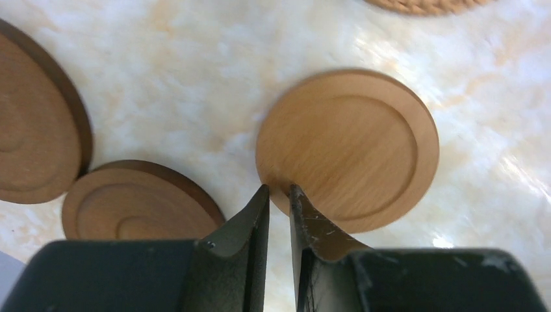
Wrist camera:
**Question:** From where the camera is, is pixel [74, 288] the more distant one compared to pixel [422, 137]? Answer yes or no.
**Answer:** No.

**Question:** How far from the camera would you say pixel [303, 52] is? In cm, please.
**Answer:** 12.6cm, roughly.

**Question:** the depth at pixel [418, 100]? In cm, please.
**Answer:** Somewhere near 12.6cm.

